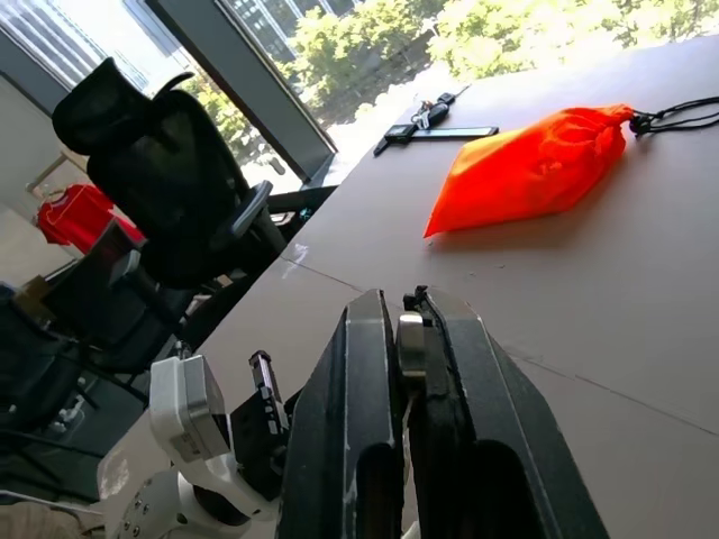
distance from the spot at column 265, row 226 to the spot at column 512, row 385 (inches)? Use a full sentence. Measured point to point, the spot at column 265, row 226 and the spot at column 512, row 385 are 41.8 inches apart.
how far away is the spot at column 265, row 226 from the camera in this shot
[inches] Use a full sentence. Measured from the camera, the spot at column 265, row 226 is 42.9 inches away.
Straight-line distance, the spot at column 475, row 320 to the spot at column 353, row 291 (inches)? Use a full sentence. As the crow flies, the spot at column 475, row 320 to the spot at column 353, row 291 is 18.0 inches.
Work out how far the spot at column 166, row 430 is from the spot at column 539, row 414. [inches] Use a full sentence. The segment joining the spot at column 166, row 430 and the spot at column 539, row 414 has a length of 8.0 inches.
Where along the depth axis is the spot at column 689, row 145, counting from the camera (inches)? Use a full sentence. The camera sees the spot at column 689, row 145 at a depth of 15.0 inches.
